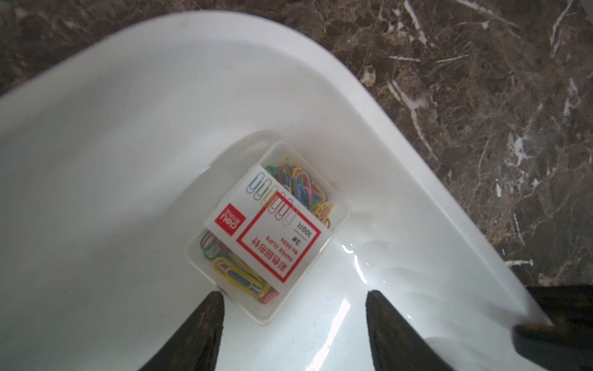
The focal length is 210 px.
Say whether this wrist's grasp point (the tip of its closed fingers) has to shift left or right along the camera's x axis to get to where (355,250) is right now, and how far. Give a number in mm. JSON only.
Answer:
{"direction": "right", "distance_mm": 40}

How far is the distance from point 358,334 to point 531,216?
193 mm

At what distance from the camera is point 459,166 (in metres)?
0.171

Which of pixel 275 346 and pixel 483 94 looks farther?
pixel 483 94

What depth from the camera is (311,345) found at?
0.403 feet

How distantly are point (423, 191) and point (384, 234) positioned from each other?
4.9 cm

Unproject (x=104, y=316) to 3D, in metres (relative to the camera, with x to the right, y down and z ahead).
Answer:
(-0.091, 0.059, 0.100)

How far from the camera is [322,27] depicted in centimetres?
15.1

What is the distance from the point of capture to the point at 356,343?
130 millimetres

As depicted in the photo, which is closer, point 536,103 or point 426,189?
point 426,189

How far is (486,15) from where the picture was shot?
196 millimetres

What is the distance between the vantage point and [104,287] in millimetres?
101

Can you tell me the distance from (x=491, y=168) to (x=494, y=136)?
0.028m

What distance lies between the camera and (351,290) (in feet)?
0.436

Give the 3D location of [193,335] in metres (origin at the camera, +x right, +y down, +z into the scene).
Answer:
(-0.033, 0.047, 0.069)

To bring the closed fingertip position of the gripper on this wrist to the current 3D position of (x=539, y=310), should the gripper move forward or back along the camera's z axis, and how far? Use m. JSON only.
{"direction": "back", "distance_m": 0.017}

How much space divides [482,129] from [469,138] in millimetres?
18

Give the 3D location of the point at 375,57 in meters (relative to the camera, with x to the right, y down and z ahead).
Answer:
(0.063, -0.092, 0.160)

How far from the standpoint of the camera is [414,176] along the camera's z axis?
2.84 inches

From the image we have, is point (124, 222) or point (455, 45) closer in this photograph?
point (124, 222)

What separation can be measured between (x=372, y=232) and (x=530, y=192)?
0.185 meters

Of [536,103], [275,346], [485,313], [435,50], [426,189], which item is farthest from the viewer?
[536,103]

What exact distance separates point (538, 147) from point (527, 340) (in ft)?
0.676

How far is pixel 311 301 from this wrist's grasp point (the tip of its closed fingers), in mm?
35

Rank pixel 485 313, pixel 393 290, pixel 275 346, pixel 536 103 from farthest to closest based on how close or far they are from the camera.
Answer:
pixel 536 103 → pixel 393 290 → pixel 275 346 → pixel 485 313

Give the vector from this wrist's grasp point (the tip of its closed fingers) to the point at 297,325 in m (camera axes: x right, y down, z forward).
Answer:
(0.002, 0.027, 0.027)

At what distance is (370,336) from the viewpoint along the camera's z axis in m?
0.093
